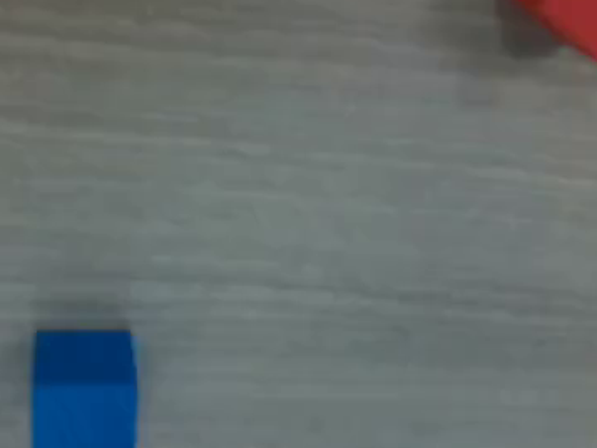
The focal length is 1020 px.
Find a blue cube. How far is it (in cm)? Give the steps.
Position in the image: (86, 385)
Edges: (32, 401), (137, 401)
Span in pixels = 137 - 32 = 105 px
Actual span: about 2.5 cm
Depth = focal length * actual span / span in pixels = 1020 * 2.5 / 105 = 24.3 cm
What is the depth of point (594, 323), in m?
0.28
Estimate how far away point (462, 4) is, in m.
0.24
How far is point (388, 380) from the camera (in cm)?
27.9
